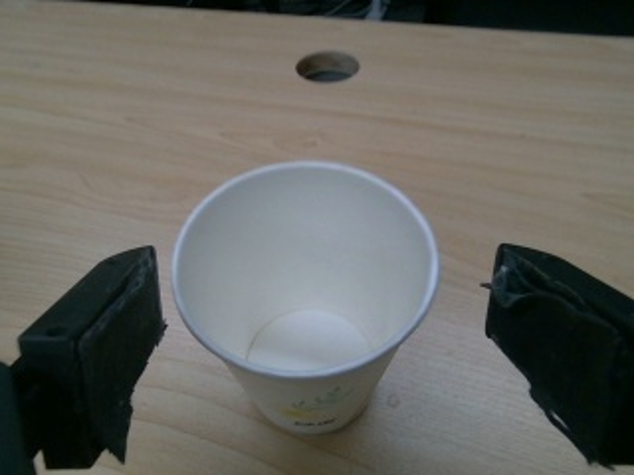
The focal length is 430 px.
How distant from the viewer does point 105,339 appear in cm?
6.7

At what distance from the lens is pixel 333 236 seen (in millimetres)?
153

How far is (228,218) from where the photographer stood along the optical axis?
13.5cm

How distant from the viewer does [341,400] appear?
0.121 m

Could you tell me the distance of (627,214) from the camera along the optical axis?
23.6 centimetres

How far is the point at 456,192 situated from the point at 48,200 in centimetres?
24.0

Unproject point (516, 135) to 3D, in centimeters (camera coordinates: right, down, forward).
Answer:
(12.4, -6.4, 27.9)

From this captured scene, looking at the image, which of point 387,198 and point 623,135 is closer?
point 387,198

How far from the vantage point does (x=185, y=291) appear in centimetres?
10.1

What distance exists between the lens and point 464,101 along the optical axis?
304mm

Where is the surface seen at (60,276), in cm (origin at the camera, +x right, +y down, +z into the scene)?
(-13.3, 2.0, 21.3)

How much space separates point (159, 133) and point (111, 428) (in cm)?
25.4

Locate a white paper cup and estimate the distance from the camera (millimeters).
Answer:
(304, 246), 159 millimeters

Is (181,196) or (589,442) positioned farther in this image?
(181,196)

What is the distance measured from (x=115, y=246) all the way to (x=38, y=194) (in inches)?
2.97

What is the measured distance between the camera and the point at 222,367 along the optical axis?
0.180 metres

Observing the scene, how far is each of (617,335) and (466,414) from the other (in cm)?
11.7

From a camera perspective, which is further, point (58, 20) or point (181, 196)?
point (58, 20)
